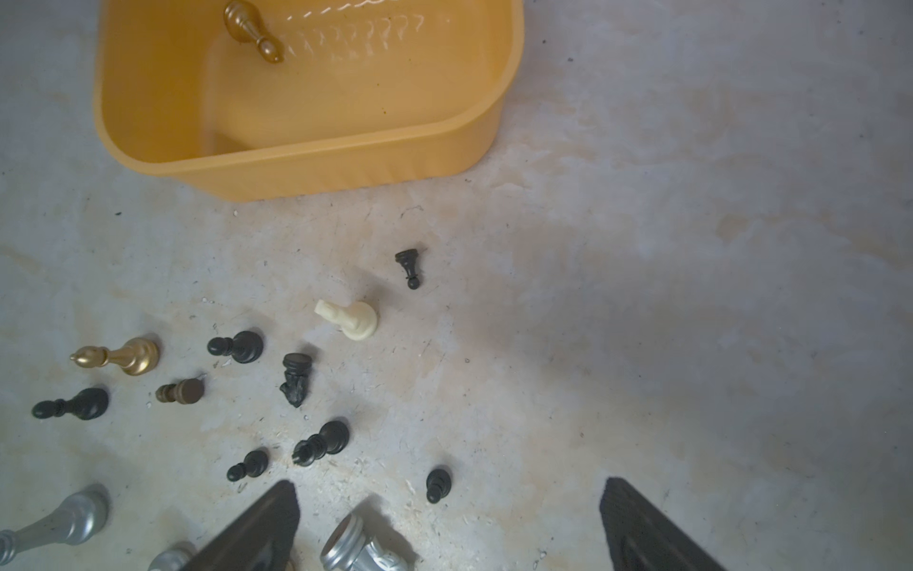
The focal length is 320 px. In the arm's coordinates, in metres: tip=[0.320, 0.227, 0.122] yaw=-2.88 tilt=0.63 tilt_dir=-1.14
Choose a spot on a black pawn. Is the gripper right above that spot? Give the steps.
Black pawn: at (438, 484)
Where the gripper would land: (474, 412)
Gap right in the picture ≈ -0.021 m
Gap up in the picture ≈ -0.038 m
Picture right, in the arm's axes = (cos(yaw), sin(yaw)) = (cos(-2.88), sin(-2.88)) = (-0.966, -0.259)
Picture up, in the arm's axes = (-sin(yaw), cos(yaw)) = (0.259, -0.966)
Move = gap right × picture right + gap up × picture up = -0.021 × (-0.966, -0.259) + (-0.038) × (0.259, -0.966) = (0.010, 0.042) m
New position = tip + move = (0.320, 0.227) + (0.010, 0.042) = (0.330, 0.269) m
Length of the move = √(0.010² + 0.042²) = 0.043 m
Lined up (within 0.02 m)? 0.043 ≥ 0.02, so no
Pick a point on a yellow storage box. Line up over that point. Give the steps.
Yellow storage box: at (322, 167)
Where the gripper would land: (474, 412)
Gap right in the picture ≈ -0.085 m
Gap up in the picture ≈ 0.134 m
Picture right, in the arm's axes = (cos(yaw), sin(yaw)) = (cos(-2.88), sin(-2.88)) = (-0.966, -0.259)
Picture up, in the arm's axes = (-sin(yaw), cos(yaw)) = (0.259, -0.966)
Move = gap right × picture right + gap up × picture up = -0.085 × (-0.966, -0.259) + 0.134 × (0.259, -0.966) = (0.117, -0.107) m
New position = tip + move = (0.320, 0.227) + (0.117, -0.107) = (0.437, 0.120) m
Length of the move = √(0.117² + (-0.107)²) = 0.159 m
Lined up already (within 0.02 m)? 0.159 ≥ 0.02, so no
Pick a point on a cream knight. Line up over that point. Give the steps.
Cream knight: at (353, 319)
Where the gripper would land: (474, 412)
Gap right in the picture ≈ -0.069 m
Gap up in the picture ≈ 0.052 m
Picture right, in the arm's axes = (cos(yaw), sin(yaw)) = (cos(-2.88), sin(-2.88)) = (-0.966, -0.259)
Picture up, in the arm's axes = (-sin(yaw), cos(yaw)) = (0.259, -0.966)
Move = gap right × picture right + gap up × picture up = -0.069 × (-0.966, -0.259) + 0.052 × (0.259, -0.966) = (0.080, -0.032) m
New position = tip + move = (0.320, 0.227) + (0.080, -0.032) = (0.400, 0.195) m
Length of the move = √(0.080² + (-0.032)²) = 0.086 m
Lined up already (within 0.02 m)? 0.086 ≥ 0.02, so no
